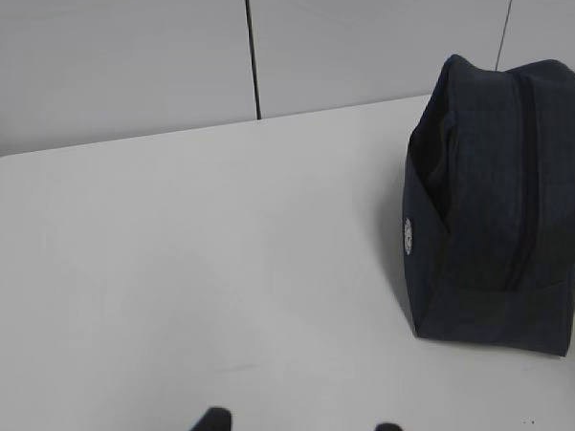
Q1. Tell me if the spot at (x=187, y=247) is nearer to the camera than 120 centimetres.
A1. Yep

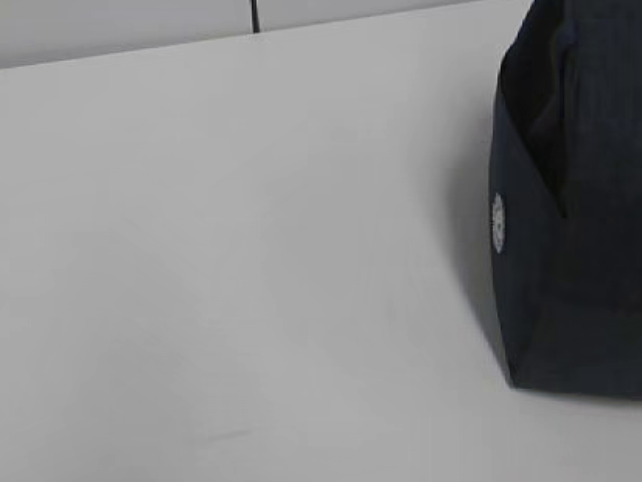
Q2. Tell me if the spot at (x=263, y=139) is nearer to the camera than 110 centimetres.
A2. Yep

